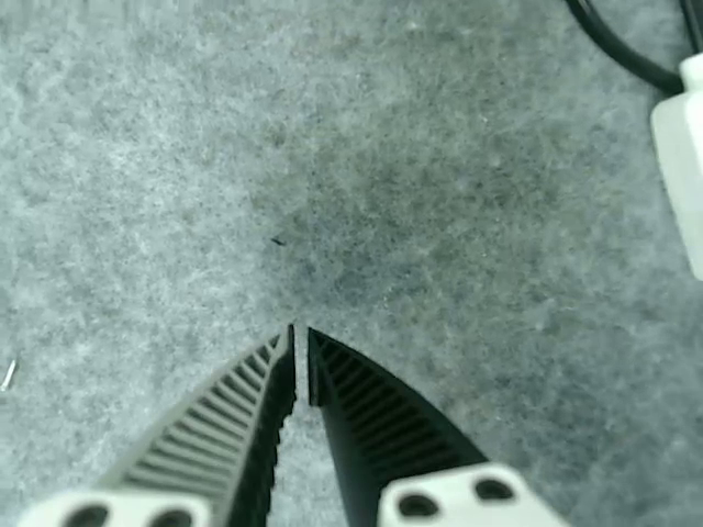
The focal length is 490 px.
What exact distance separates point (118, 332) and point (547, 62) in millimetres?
136

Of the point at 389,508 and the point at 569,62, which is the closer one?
the point at 389,508

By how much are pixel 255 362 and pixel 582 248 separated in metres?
0.090

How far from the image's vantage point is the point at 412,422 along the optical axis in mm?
91

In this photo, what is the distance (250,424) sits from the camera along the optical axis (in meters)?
0.090

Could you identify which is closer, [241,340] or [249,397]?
[249,397]

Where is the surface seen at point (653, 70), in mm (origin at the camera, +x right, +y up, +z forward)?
(77, 49, 125)

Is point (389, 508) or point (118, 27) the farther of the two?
point (118, 27)

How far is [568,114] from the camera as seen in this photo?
0.422 ft

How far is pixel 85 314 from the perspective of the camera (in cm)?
14.0

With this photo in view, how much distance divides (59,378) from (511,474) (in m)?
0.127

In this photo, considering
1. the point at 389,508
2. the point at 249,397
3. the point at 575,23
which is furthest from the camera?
the point at 575,23

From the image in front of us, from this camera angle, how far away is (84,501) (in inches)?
2.75

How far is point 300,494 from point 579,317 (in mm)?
94

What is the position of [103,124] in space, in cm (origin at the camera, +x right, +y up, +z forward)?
(-6.5, 3.7, 13.3)

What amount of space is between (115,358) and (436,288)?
0.304 feet

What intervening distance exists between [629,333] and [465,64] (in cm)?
8.5

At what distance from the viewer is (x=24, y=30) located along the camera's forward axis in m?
0.130

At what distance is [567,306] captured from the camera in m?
0.135

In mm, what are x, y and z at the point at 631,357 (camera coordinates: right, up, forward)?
(77, -26, 137)

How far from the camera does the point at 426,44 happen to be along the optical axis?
0.127 m

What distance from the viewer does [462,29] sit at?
12.6cm

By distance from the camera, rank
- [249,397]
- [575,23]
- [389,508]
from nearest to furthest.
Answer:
[389,508] < [249,397] < [575,23]
